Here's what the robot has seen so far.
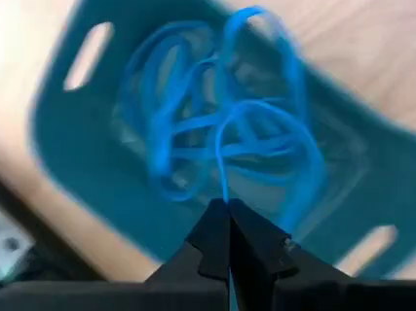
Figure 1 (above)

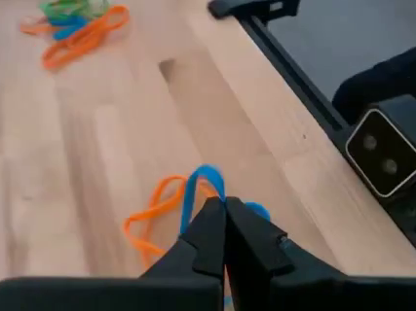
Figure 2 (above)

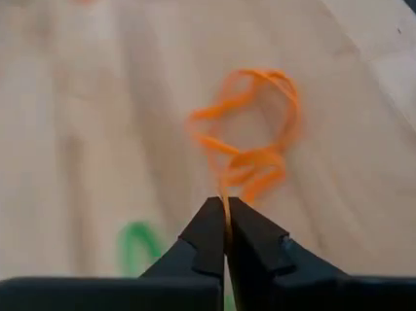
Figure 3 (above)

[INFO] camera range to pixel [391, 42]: 8 inches.
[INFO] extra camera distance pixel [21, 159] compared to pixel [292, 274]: 5 inches.
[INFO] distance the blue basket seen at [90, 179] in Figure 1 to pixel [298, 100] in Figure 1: 4 inches.
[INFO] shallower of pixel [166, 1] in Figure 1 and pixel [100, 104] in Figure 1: Pixel [166, 1] in Figure 1.
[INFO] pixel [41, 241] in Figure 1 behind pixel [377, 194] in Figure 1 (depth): 2 inches.
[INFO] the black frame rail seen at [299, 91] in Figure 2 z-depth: 10 inches.
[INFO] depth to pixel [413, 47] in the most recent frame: 7 inches.
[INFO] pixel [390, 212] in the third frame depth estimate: 6 inches.
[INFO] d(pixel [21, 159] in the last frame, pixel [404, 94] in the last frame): 9 inches.
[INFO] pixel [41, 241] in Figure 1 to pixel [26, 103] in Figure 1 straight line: 4 inches.
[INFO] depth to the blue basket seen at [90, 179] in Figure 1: 6 inches.
